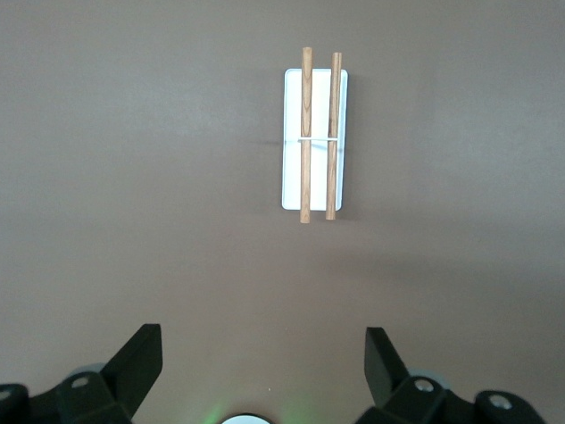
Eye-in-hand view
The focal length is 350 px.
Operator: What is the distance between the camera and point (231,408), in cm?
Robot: Roughly 69.8cm.
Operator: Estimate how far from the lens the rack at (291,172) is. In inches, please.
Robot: Somewhere near 24.1in.
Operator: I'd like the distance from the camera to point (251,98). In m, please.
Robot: I'd say 0.606m.
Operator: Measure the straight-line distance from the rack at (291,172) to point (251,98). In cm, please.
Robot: They're about 14.7cm apart.
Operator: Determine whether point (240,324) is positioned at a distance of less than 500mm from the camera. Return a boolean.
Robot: false
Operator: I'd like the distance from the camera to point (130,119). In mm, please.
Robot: Looks like 621mm.
